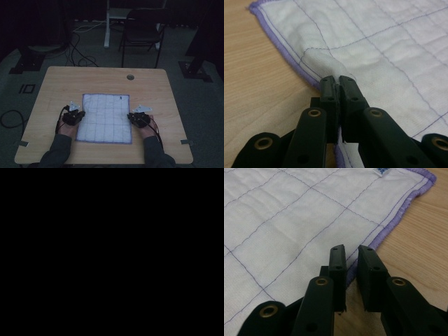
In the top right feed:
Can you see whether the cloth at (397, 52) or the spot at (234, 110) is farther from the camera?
The cloth at (397, 52)

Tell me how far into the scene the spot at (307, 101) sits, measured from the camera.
118 millimetres

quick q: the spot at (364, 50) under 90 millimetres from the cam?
No

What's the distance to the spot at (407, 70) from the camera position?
151 millimetres

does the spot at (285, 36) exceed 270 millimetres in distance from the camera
No

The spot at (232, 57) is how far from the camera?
124 millimetres

